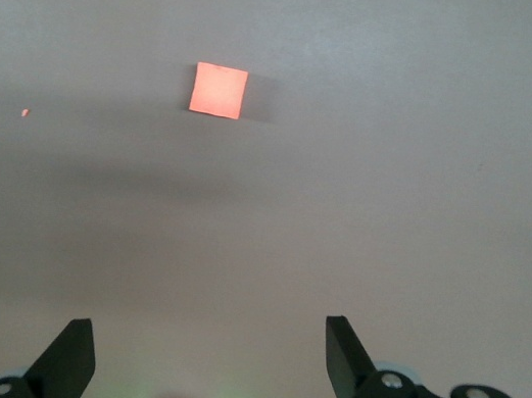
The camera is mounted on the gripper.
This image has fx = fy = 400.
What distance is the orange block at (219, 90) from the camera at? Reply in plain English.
The camera is 19.6 inches from the orange block at (219, 90).
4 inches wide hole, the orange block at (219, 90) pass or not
Yes.
